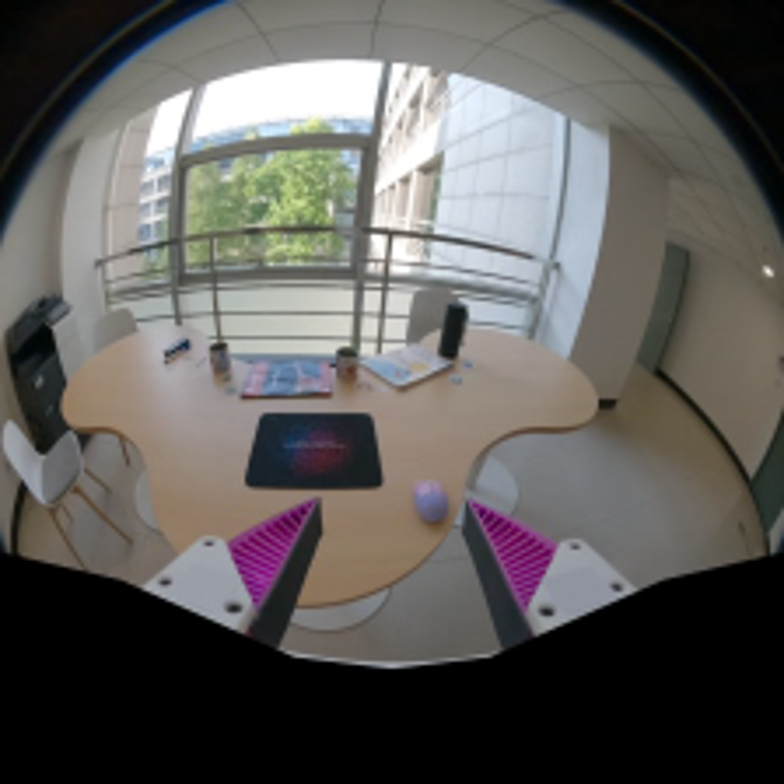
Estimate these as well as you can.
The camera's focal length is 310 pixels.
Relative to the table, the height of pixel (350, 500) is 0.0 centimeters.
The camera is 51.0 centimeters above the table.
